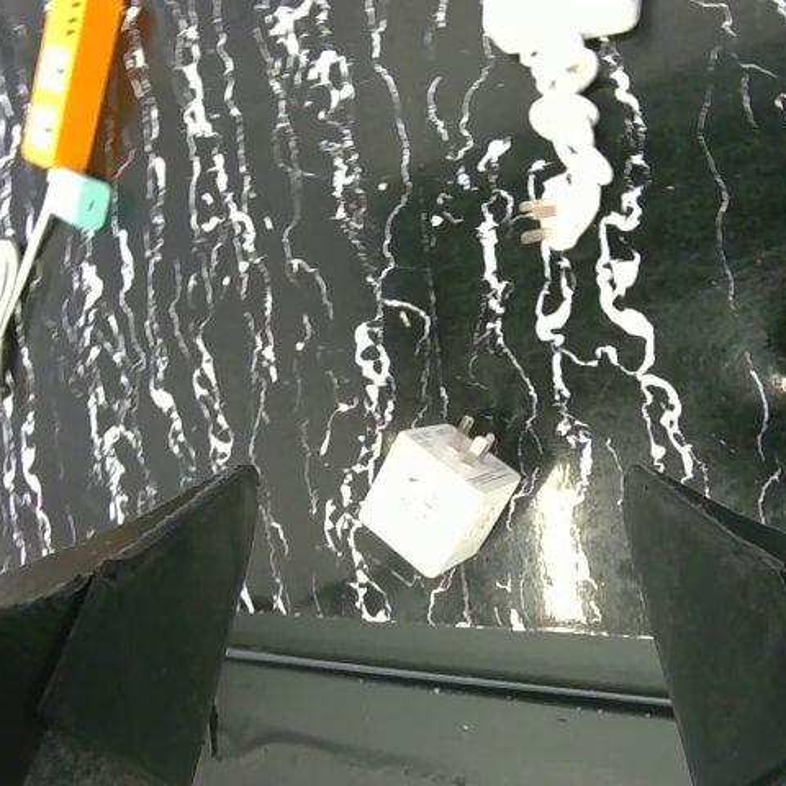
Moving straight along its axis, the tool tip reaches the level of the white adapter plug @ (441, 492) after 101 millimeters.
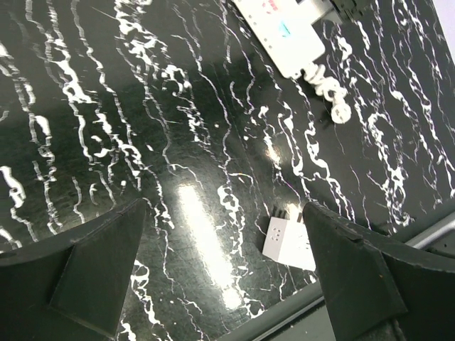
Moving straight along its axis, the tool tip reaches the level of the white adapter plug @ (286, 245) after 86 millimeters.
